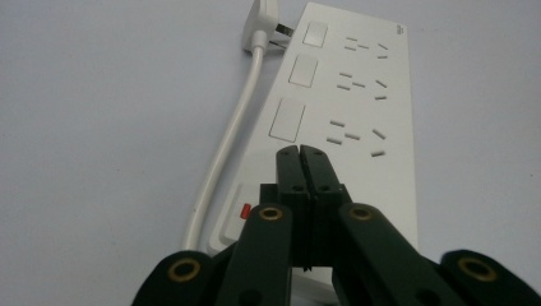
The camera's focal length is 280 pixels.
- How far does the camera sit from the strip seen at [357, 107]? Roughly is fine.
- 16 cm
- Identify the one closer to the camera: the plug seen at [260, 26] or the point at [74, 125].
- the point at [74, 125]
- Give the depth of the point at [458, 73] relative to the camera. Roughly is fine.
- 23 cm
- For this image, determine the depth of the point at [508, 134]. Roughly is fine.
- 20 cm
- How far is the point at [489, 139] from where the picture was taken? Roughly is fine.
- 19 cm
- closest to cam between the point at [120, 56] and the point at [266, 272]?
- the point at [266, 272]
- How far away from the viewer does the point at [58, 15] sit? Roughly is fine.
- 23 cm
